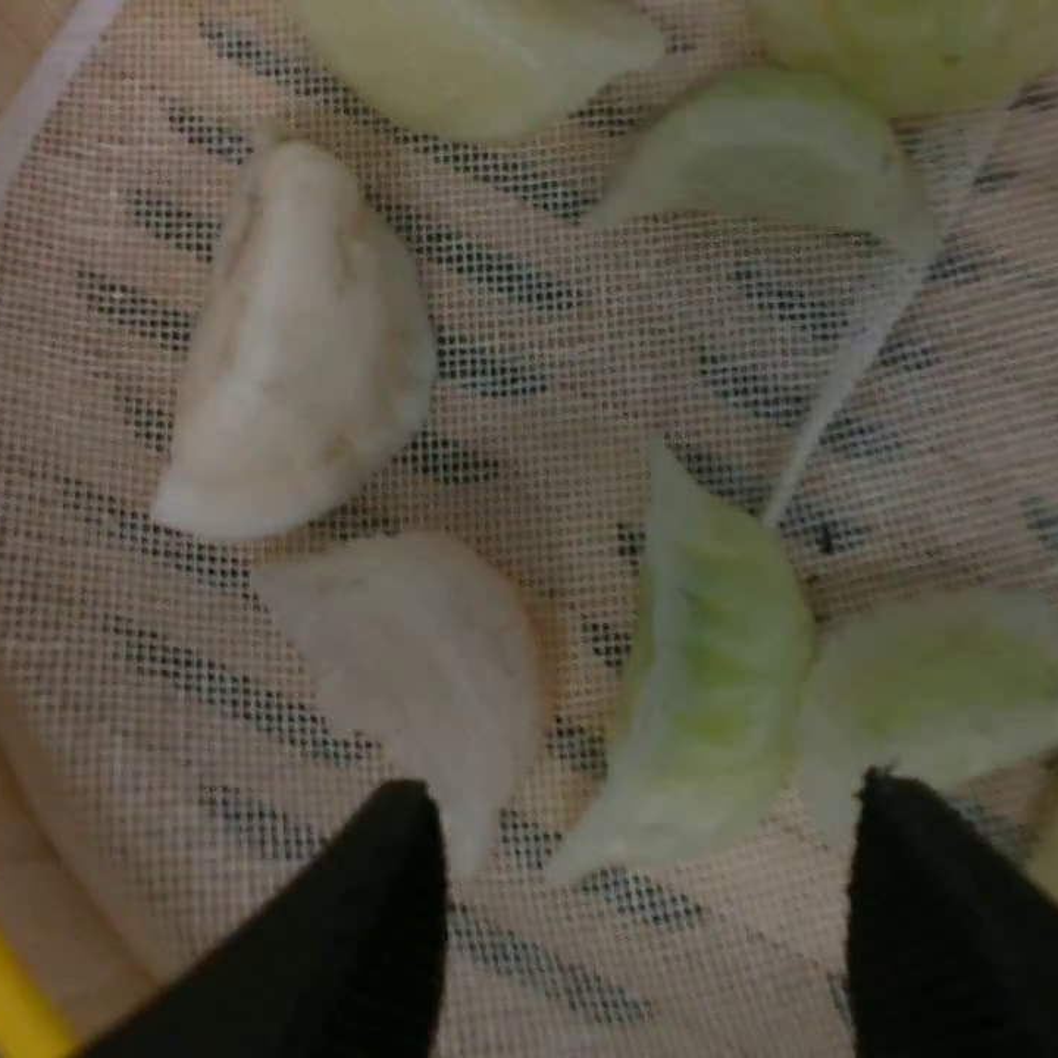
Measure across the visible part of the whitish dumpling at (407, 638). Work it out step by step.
Physical span ≈ 3.8 cm
Endpoints: (333, 546), (522, 780)
Apparent span = √((522 − 333)² + (780 − 546)²) = 301 px
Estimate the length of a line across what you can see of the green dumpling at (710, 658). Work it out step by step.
Physical span ≈ 4.7 cm
Endpoints: (659, 866), (747, 512)
Apparent span = √((747 − 659)² + (866 − 512)²) = 365 px
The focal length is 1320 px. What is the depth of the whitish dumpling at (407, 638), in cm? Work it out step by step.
Distance = focal length × physical span / apparent span = 1320 × 3.8 / 301 = 16.7 cm
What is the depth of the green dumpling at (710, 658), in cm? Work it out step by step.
Distance = focal length × physical span / apparent span = 1320 × 4.7 / 365 = 17.0 cm
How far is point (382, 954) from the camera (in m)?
0.09
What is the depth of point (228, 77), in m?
0.18
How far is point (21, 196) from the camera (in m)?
0.17
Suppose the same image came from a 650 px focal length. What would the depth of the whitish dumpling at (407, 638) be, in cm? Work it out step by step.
Distance = focal length × physical span / apparent span = 650 × 3.8 / 301 = 8.2 cm
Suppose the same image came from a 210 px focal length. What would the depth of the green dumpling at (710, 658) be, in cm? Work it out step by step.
Distance = focal length × physical span / apparent span = 210 × 4.7 / 365 = 2.7 cm
